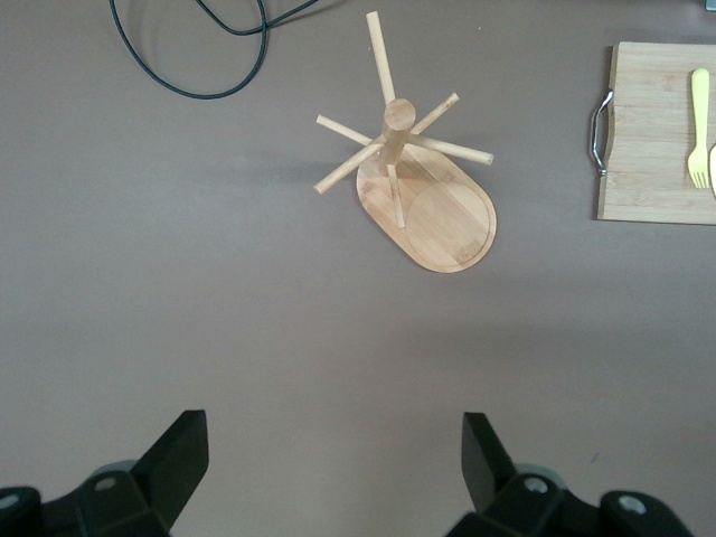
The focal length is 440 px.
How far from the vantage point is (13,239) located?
0.635m

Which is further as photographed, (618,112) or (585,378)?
(585,378)

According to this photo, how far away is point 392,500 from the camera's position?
0.665m

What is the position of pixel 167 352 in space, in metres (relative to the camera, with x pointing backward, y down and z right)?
(-0.648, 0.120, -0.292)

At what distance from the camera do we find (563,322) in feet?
2.086

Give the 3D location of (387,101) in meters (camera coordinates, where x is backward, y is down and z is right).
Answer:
(-0.363, -0.144, 0.022)

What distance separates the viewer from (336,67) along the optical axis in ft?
1.996

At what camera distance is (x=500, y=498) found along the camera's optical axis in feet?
0.334

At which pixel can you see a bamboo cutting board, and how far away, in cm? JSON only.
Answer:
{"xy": [648, 134], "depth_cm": 59.3}

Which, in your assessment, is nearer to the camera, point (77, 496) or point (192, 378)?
point (77, 496)

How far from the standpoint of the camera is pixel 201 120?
617 millimetres

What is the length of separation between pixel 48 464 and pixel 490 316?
2.344ft

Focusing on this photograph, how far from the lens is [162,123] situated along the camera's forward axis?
618mm

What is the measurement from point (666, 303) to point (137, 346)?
31.00 inches

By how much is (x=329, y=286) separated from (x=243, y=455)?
0.294 m

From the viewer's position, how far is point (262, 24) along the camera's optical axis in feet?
1.963

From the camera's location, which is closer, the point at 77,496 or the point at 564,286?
the point at 77,496

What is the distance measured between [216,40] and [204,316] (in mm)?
394

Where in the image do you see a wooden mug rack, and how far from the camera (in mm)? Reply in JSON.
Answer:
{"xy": [430, 191], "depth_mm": 612}
